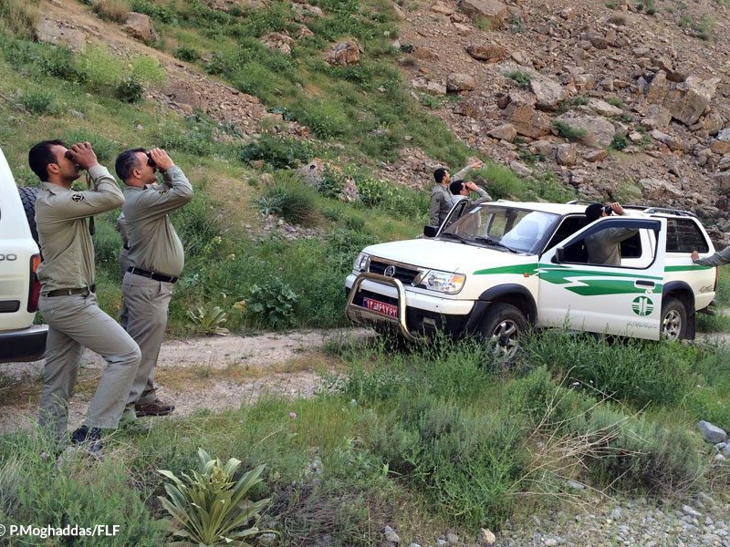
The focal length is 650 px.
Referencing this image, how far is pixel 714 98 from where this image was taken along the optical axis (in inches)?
1048

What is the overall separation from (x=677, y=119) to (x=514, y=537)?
2556cm

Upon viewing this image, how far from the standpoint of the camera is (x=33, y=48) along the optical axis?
14.6 metres

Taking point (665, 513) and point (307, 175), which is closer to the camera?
point (665, 513)

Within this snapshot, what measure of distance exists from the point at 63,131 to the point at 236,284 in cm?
510

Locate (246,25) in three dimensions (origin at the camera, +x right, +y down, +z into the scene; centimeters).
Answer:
(-392, -822, 2181)

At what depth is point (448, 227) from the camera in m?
8.62

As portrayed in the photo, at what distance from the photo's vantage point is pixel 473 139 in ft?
70.8

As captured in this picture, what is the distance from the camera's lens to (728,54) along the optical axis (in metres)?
29.9

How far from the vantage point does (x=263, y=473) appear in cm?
384

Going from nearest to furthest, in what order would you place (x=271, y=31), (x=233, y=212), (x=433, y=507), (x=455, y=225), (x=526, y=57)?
(x=433, y=507) → (x=455, y=225) → (x=233, y=212) → (x=271, y=31) → (x=526, y=57)

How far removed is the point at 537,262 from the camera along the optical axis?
741cm

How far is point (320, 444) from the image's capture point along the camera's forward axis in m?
4.55

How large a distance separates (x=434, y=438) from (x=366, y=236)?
716 cm

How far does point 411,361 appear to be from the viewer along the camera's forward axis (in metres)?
6.47

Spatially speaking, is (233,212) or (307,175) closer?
(233,212)

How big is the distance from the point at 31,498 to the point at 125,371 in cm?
118

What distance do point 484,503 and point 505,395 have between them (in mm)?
1585

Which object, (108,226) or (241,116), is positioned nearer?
(108,226)

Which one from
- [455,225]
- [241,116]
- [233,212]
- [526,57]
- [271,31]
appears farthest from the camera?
[526,57]

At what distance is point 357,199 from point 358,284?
7238 mm

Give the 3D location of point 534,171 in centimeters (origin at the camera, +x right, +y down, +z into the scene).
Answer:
(551, -331, 2113)

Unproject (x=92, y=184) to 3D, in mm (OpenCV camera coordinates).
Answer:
(-1888, -617, 4590)
